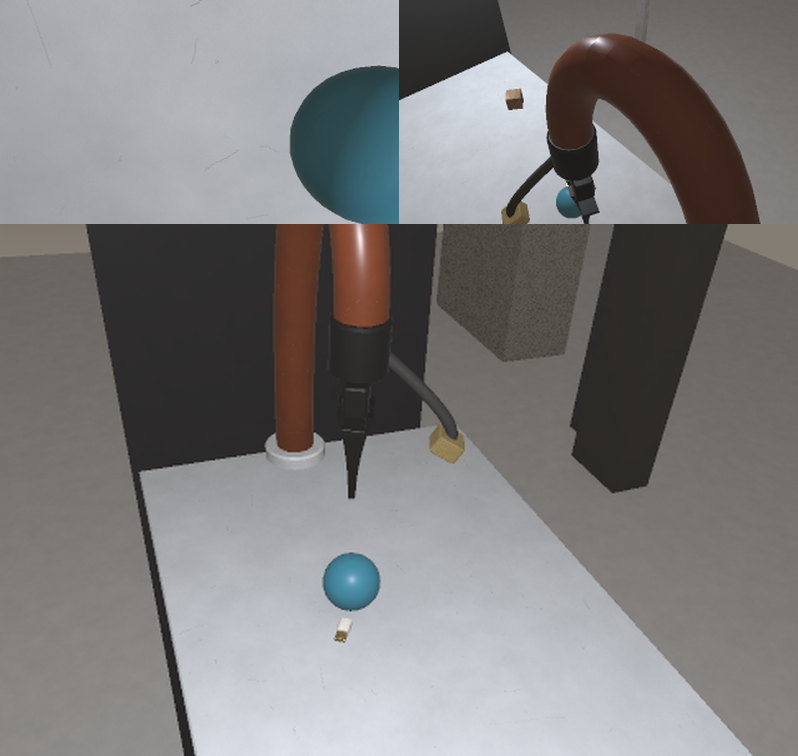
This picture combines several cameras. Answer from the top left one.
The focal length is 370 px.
In the actual world, the ball near [380, 146] is how far from point [18, 42] in inches? Answer in JSON. Answer: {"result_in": 6.3}
Estimate depth: the ball near [380, 146]. (Unit: inches) Answer in JSON. Answer: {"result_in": 5.2}
Can you tell how far point [284, 91] is from the camera in inches? Answer in JSON. Answer: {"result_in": 7.4}
Distance from point [280, 78] to point [273, 204] in inches? Answer in JSON. Answer: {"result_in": 3.3}
If I drew a straight line from point [268, 206] to point [46, 68], how long would it be in inches? Answer in JSON. Answer: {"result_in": 5.8}
Camera-to-point [280, 78] range in inches? Answer in JSON. Answer: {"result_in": 7.3}
